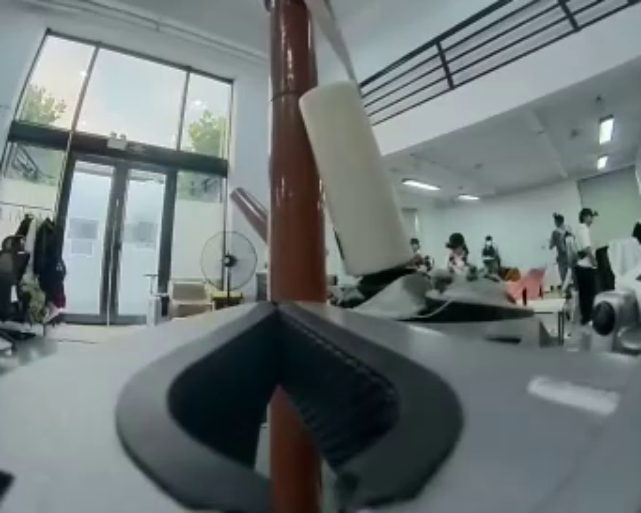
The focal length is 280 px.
point-to-point distance the spot at 288,316–the spot at 138,34 (m)	5.00
point-to-point distance the spot at 515,47–the spot at 141,153 (m)	4.71
point-to-point distance the spot at 504,31–the spot at 12,113 (m)	5.99
farther item, the spot at 138,34 vs the spot at 515,47	spot at 138,34
